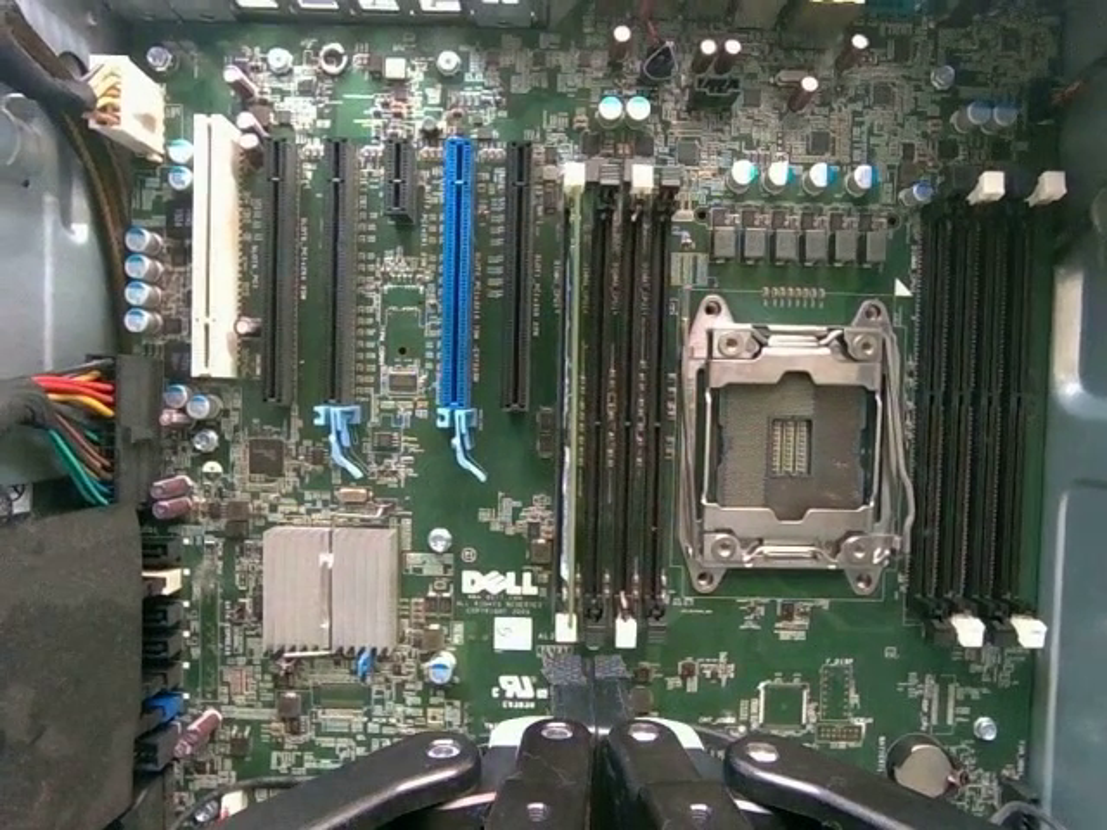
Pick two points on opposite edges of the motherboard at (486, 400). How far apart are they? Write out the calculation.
Physical size: about 30.5 cm
Endpoints: (165, 396), (1042, 409)
Size in the image = sqrt((1042 - 165)^2 + (409 - 396)^2) = 877 px
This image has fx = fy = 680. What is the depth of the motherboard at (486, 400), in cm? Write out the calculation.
Depth = focal length * physical size / size in the image = 680 * 30.5 / 877 = 23.6 cm
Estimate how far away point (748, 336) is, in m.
0.232
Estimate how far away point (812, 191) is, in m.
0.234
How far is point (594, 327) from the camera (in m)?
0.236
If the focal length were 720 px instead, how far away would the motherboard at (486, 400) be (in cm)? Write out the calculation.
Depth = focal length * physical size / size in the image = 720 * 30.5 / 877 = 25.0 cm
